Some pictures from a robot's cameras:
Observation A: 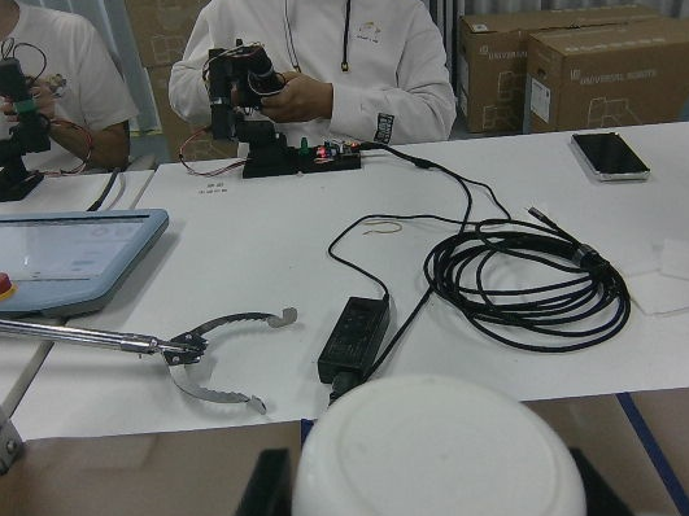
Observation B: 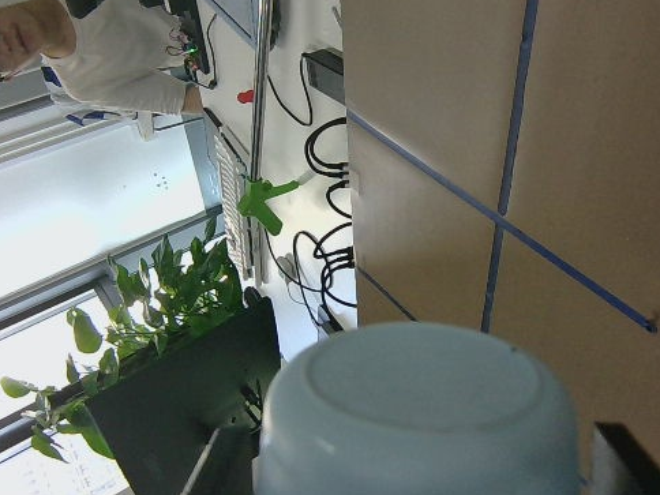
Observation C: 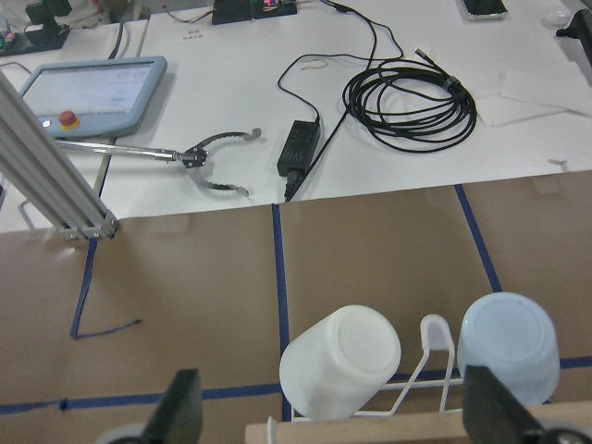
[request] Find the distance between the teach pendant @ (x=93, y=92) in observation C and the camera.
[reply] 825 mm
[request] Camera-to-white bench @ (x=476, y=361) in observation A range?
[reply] 596 mm
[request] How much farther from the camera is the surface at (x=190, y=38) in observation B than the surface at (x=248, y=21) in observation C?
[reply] 248 mm
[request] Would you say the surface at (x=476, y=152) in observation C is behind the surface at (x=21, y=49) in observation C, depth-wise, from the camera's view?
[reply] No
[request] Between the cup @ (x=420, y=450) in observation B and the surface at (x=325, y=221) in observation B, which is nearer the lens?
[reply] The cup @ (x=420, y=450) in observation B
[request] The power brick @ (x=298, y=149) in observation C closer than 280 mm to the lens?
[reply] No
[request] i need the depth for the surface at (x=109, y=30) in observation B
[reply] 1453 mm
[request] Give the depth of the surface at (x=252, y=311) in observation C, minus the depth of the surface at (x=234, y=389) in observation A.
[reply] -110 mm
